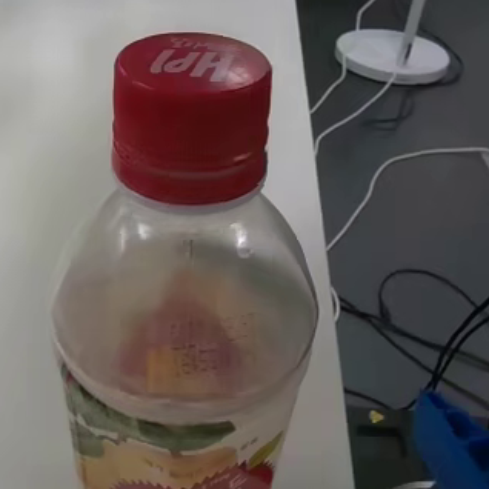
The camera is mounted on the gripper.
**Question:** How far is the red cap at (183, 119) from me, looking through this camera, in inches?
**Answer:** approximately 4.1 inches

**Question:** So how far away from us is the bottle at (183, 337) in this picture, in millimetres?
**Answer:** approximately 127 millimetres

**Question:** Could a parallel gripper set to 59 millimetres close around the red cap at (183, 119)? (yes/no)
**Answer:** yes

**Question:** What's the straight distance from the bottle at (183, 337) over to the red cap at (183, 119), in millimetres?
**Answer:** approximately 47 millimetres

